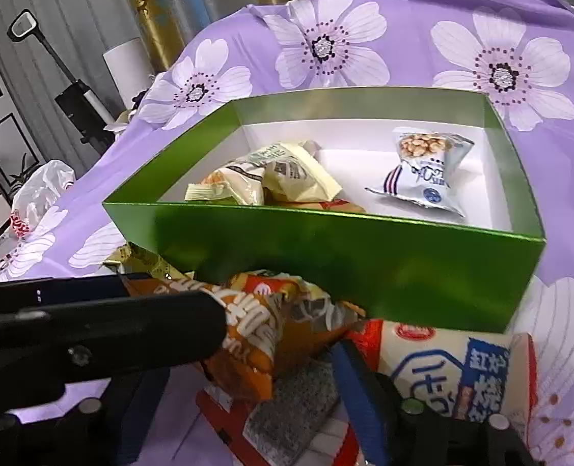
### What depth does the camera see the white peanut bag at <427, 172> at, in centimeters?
20.0 centimeters.

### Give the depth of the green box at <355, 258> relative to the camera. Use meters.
Somewhere near 0.137 meters.

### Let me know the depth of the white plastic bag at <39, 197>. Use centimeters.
Depth: 64.6 centimeters.

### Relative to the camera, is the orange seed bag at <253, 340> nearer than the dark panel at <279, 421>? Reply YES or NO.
YES

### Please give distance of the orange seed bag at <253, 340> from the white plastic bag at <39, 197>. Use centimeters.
I'd say 86.5 centimeters.

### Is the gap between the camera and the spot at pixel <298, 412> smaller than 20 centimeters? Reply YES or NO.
YES

